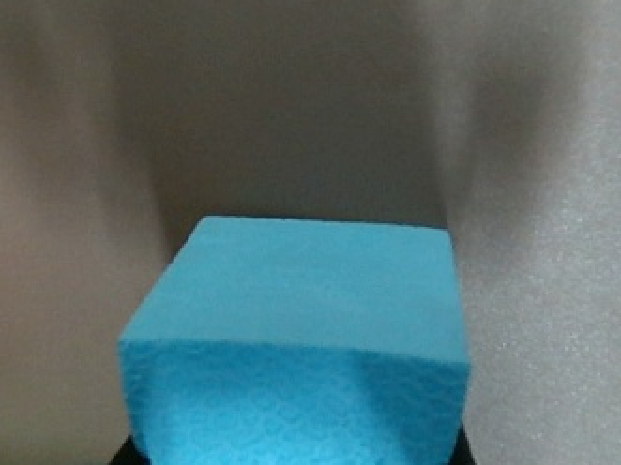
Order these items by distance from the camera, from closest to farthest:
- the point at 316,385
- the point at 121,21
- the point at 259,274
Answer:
the point at 316,385 → the point at 259,274 → the point at 121,21

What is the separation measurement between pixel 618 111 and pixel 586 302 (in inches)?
1.87

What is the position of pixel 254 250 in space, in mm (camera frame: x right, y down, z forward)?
(-12, 4, 156)

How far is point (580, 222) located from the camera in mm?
165

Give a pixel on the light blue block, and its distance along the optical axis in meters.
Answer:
[299,420], 0.125 meters

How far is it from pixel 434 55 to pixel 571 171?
0.134ft

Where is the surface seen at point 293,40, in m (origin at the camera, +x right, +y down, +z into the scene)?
(-0.004, -0.043, 0.160)

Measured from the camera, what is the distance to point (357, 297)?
0.137 m

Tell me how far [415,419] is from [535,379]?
0.074 meters

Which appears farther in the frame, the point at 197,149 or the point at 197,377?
the point at 197,149

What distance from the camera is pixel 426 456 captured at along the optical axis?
12.5 centimetres

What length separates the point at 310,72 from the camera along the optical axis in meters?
0.162

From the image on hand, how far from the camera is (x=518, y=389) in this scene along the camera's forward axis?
0.186 m

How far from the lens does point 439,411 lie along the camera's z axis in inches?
4.78

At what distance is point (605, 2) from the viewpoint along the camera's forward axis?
0.145 meters

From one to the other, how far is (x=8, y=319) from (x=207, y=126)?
0.083m

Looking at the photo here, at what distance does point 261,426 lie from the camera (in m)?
0.126

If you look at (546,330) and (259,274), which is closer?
(259,274)
